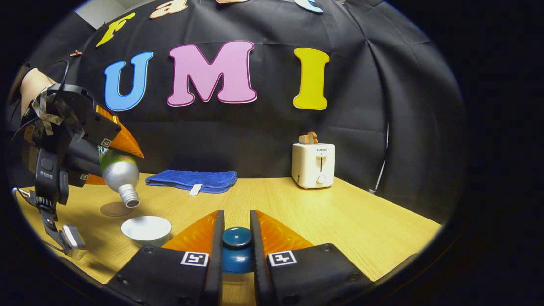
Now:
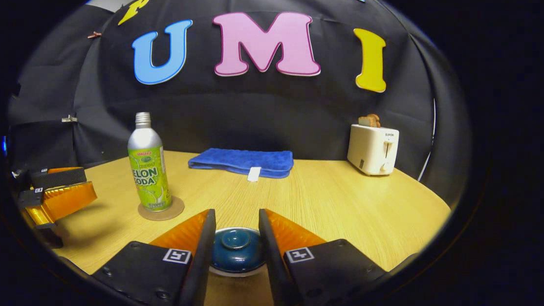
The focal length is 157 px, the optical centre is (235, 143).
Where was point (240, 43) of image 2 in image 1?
[188, 76]
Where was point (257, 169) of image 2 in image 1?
[199, 186]
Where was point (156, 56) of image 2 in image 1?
[122, 85]
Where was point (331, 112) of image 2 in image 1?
[270, 133]
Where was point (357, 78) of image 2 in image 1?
[295, 99]
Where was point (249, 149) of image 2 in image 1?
[199, 170]
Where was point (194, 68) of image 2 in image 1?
[151, 99]
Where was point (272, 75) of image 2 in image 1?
[214, 103]
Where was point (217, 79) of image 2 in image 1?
[169, 109]
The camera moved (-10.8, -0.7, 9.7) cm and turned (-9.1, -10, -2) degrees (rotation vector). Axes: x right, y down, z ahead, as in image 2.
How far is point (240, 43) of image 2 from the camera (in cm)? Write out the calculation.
In image 1: (188, 76)
Lens distortion: too large to triangulate
Estimated depth ≈ 48.9 cm
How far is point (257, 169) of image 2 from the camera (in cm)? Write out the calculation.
In image 1: (199, 186)
Lens distortion: too large to triangulate
Estimated depth ≈ 47.5 cm
